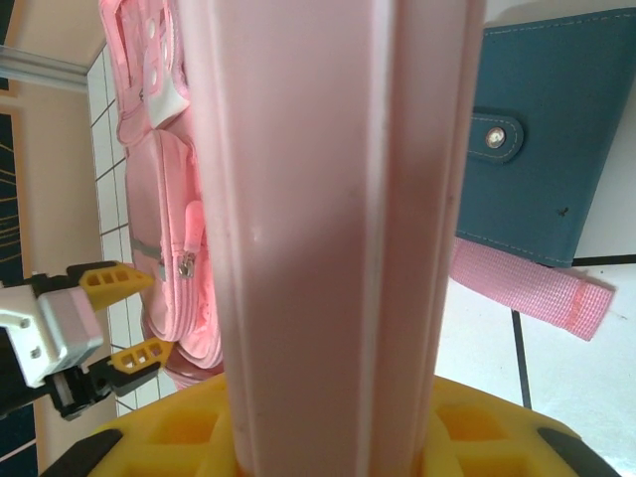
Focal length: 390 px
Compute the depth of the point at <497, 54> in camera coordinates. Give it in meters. 0.195
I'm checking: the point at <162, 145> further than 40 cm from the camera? No.
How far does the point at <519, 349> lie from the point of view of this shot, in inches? 8.0
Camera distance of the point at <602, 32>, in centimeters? 16.5
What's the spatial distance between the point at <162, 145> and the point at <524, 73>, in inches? 8.1
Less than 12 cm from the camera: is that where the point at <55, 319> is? No.
